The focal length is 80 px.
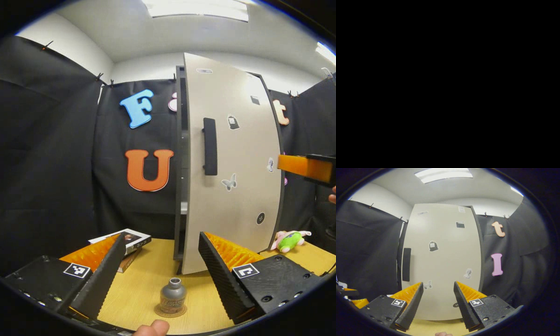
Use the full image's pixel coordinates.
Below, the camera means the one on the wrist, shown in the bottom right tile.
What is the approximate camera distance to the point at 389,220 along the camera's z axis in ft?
2.83

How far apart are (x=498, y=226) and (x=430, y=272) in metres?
1.15

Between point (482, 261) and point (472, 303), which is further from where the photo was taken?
point (482, 261)

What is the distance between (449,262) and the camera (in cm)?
34.3

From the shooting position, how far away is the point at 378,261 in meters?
0.68

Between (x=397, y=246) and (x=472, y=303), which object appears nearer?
(x=472, y=303)

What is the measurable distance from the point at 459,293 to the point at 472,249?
0.927ft

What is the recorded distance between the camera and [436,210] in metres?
0.40

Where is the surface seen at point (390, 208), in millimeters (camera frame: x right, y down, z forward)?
(-1263, -1167, 1044)

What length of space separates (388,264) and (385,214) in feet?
3.13

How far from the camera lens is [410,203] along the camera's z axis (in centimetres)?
154.5

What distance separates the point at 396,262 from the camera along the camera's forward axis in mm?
965

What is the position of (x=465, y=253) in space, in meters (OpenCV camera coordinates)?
(0.082, 0.005, 0.352)

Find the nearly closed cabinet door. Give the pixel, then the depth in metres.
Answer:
(443, 261), 0.343 metres

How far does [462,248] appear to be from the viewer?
35.8 centimetres

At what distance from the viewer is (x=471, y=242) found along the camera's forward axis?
36.1 centimetres

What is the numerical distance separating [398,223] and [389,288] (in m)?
1.26

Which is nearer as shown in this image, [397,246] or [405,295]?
[405,295]
